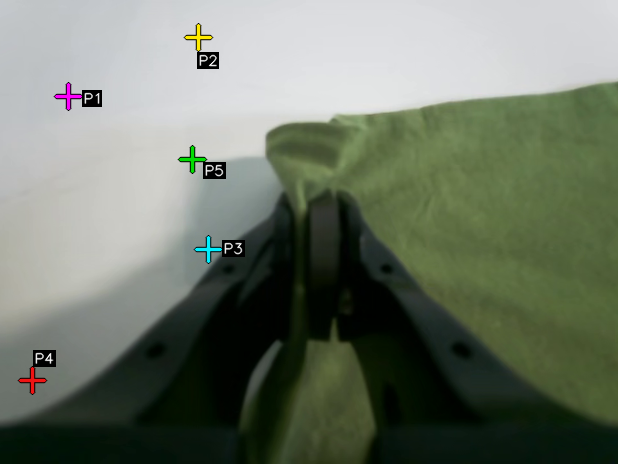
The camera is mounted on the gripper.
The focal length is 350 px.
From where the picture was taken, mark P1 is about 13.3 cm away.
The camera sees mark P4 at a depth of 11.3 cm.
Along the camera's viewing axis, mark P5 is 13.2 cm out.
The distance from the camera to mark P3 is 12.5 cm.
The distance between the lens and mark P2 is 14.3 cm.
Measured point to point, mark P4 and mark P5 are 9.0 cm apart.
